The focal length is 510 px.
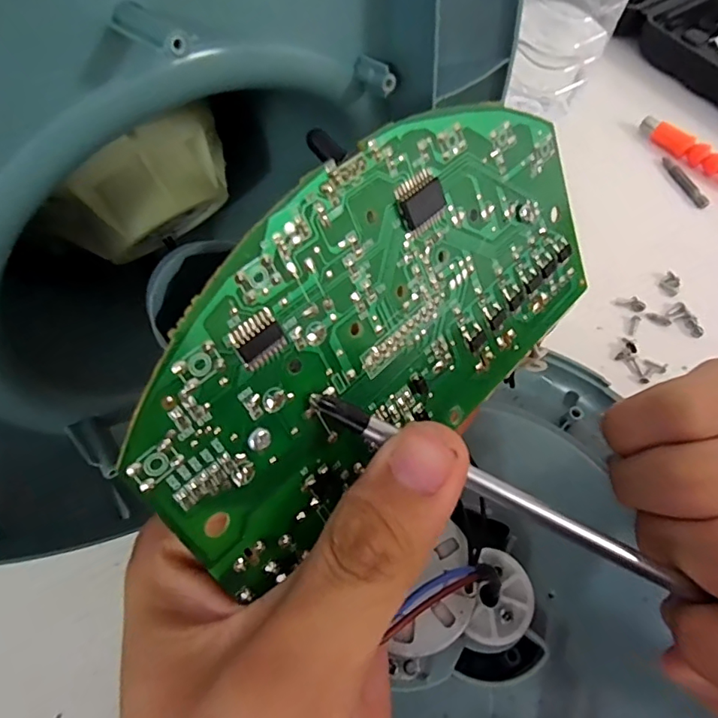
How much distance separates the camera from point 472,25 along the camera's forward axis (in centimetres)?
17.7

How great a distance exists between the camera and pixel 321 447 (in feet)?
0.396

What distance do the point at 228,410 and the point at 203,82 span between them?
9.8cm

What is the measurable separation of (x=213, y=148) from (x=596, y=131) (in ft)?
1.012

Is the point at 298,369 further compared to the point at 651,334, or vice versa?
the point at 651,334

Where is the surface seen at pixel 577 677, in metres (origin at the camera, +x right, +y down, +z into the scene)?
(0.084, 0.123, 0.200)

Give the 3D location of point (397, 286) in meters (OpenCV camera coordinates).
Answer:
(0.010, -0.018, 0.125)

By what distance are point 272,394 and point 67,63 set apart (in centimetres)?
8.9

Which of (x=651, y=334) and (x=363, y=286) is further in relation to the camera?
(x=651, y=334)

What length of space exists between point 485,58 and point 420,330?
122 millimetres

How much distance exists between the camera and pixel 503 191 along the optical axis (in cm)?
14.1

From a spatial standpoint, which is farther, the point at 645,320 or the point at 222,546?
the point at 645,320

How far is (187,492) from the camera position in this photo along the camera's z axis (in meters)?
0.100

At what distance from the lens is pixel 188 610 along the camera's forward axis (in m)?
0.115

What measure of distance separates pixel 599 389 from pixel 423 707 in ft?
0.538

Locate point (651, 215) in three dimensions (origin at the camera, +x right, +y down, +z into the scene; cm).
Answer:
(20.4, -10.0, 35.4)

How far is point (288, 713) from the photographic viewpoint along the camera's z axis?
9.5 centimetres

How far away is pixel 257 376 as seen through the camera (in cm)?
10.5

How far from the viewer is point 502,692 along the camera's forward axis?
193 millimetres

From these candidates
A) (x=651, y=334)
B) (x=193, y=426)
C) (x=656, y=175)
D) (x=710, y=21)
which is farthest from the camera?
(x=710, y=21)

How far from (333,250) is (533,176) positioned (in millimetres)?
75

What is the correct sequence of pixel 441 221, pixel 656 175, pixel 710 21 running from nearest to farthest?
1. pixel 441 221
2. pixel 656 175
3. pixel 710 21

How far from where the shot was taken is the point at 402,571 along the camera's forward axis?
0.342 ft
